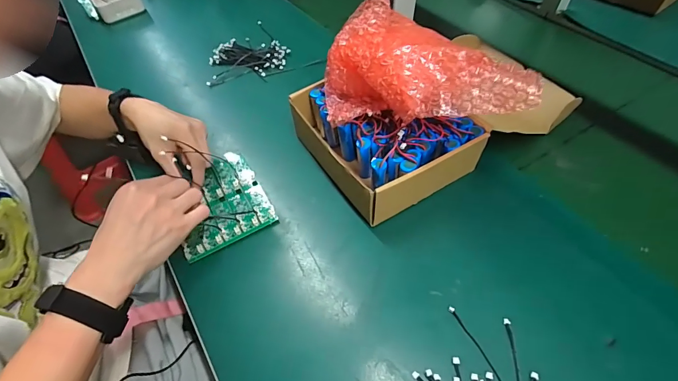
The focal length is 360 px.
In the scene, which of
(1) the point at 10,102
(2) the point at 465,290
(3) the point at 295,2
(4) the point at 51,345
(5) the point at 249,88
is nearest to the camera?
(4) the point at 51,345

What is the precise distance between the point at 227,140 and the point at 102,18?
1.477ft

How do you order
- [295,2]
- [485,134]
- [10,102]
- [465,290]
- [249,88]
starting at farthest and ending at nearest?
[295,2] → [249,88] → [10,102] → [485,134] → [465,290]

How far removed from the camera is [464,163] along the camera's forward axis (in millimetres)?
462

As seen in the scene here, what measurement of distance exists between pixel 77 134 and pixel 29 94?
93 millimetres

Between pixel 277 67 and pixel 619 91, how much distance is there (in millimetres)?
700

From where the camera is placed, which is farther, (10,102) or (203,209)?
(10,102)

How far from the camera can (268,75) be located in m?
0.658

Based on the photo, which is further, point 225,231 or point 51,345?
point 225,231

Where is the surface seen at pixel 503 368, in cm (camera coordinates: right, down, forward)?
(15.7, 17.0, 34.5)

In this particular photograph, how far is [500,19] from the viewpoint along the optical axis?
0.888 meters

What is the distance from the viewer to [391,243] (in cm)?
44.1

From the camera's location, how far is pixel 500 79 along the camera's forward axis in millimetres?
363

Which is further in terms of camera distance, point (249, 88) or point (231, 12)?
point (231, 12)

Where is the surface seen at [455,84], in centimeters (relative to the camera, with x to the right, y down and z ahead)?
(12.0, -10.9, 37.6)

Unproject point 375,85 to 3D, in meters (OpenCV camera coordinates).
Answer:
(0.039, -0.115, 0.396)

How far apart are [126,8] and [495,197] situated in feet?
2.873

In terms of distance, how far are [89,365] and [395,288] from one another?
1.030 ft

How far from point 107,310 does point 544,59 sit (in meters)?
0.928

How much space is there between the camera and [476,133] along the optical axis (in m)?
0.442

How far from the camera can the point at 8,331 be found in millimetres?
327

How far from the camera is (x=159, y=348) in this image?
1.714ft

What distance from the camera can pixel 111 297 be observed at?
0.329m
